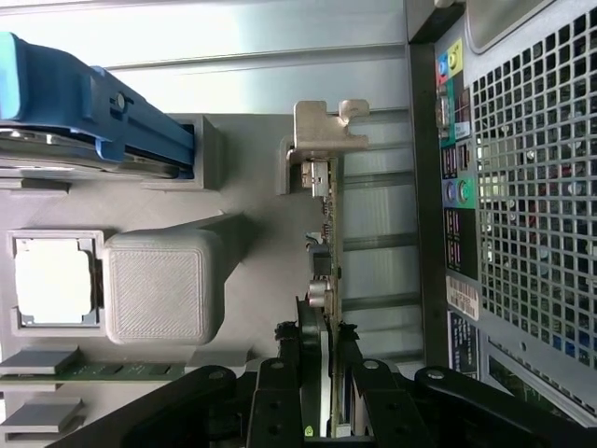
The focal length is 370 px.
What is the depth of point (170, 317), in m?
0.092
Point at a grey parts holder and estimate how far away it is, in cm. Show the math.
Position in the image: (164, 274)
Edge pixels: (104, 280), (225, 280)
Span in pixels = 225 − 104 = 121 px
True span ≈ 3.0 cm
Depth = focal length × true span / span in pixels = 370 × 3.0 / 121 = 9.2 cm
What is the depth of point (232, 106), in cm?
22.9
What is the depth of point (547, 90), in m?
0.127
